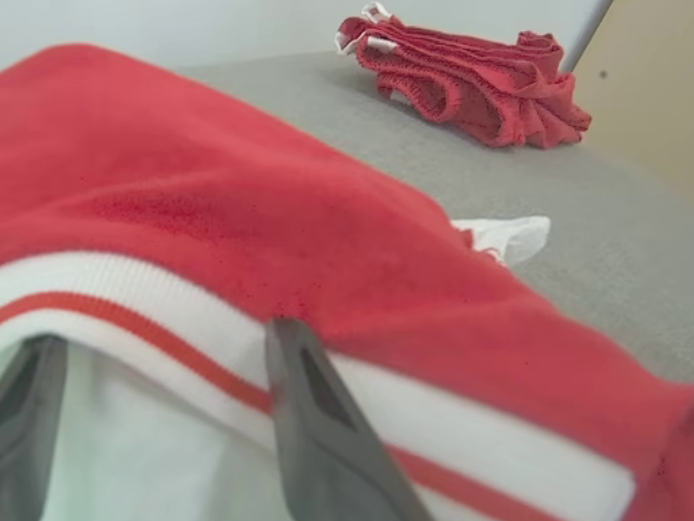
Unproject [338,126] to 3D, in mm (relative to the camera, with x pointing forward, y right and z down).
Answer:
(418, -6, -81)

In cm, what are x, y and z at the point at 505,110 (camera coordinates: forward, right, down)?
(45.2, 9.3, -9.2)

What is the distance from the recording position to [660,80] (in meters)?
1.168

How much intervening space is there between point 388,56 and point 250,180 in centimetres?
37.8

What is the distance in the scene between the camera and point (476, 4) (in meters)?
1.004

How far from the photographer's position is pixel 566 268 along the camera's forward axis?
0.364 meters

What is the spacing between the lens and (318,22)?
76.1 centimetres

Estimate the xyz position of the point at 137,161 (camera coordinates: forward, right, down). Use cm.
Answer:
(12.6, -4.1, -2.0)

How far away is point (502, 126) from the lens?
45.9cm

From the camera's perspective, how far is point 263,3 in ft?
2.227

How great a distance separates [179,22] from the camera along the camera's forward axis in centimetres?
60.7

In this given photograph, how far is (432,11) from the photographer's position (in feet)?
3.043

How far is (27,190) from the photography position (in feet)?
0.390
